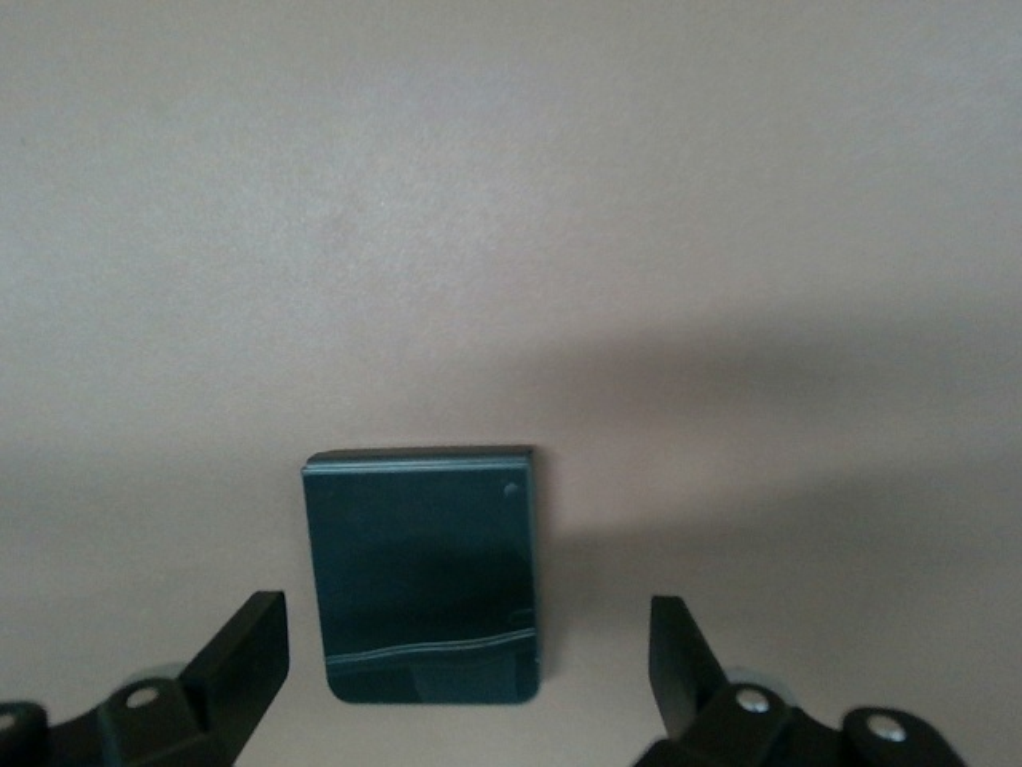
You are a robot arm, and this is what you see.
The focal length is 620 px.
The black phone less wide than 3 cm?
No.
